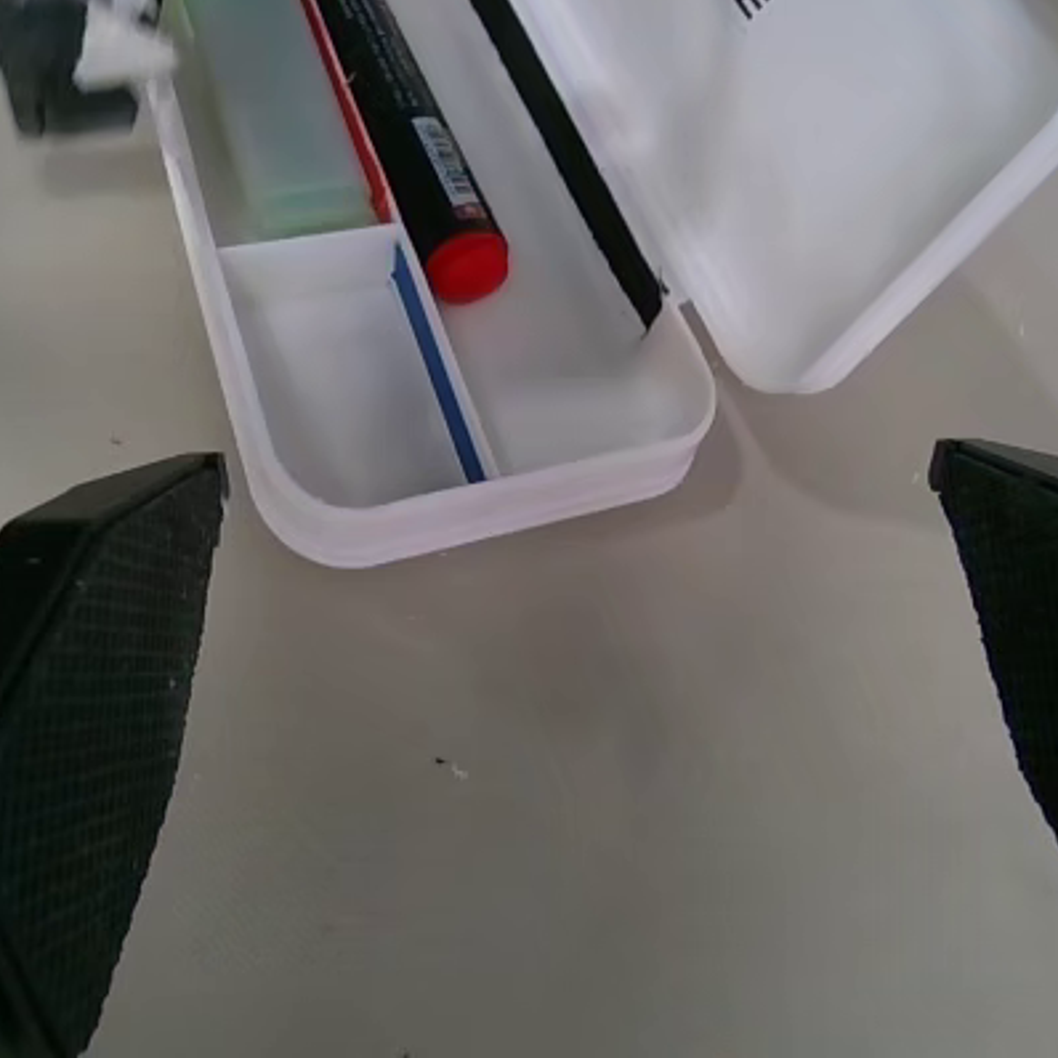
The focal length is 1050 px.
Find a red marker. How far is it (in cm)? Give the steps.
Location: (445, 213)
Edge pixels: (360, 113), (427, 85)
Apparent size = sqrt((427 - 360)**2 + (113 - 85)**2) = 73 px
Physical size ~ 1.6 cm
Depth = focal length * physical size / apparent size = 1050 * 1.6 / 73 = 23.0 cm
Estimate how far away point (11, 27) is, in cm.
15.8
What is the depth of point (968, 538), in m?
0.097
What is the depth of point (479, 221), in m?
0.212
